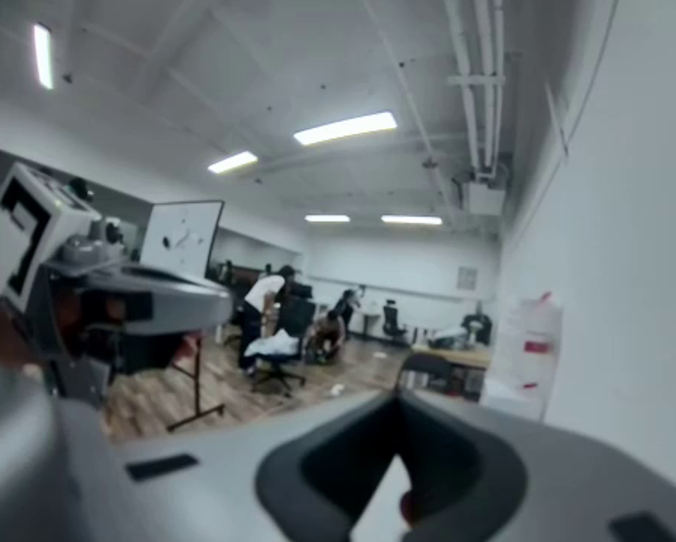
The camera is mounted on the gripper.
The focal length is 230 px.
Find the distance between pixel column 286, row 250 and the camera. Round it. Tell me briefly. Close to 24 feet.
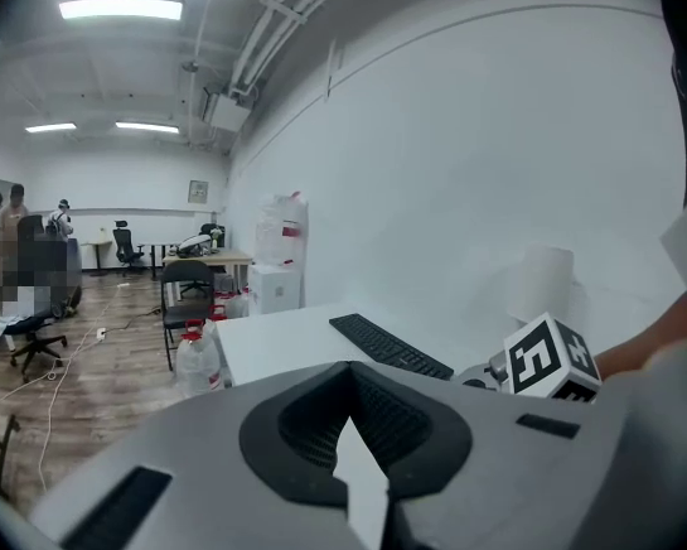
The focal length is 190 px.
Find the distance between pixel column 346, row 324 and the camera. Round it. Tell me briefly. Close to 2 feet.
